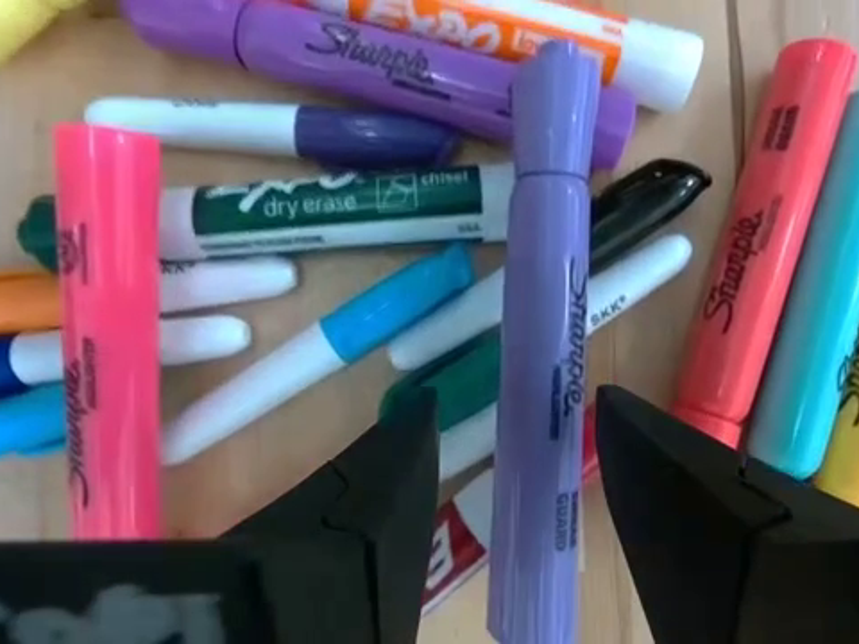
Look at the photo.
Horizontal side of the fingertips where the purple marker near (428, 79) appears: left
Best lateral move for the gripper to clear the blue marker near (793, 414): left.
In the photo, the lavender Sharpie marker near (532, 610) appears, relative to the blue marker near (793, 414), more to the left.
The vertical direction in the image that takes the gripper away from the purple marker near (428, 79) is down.
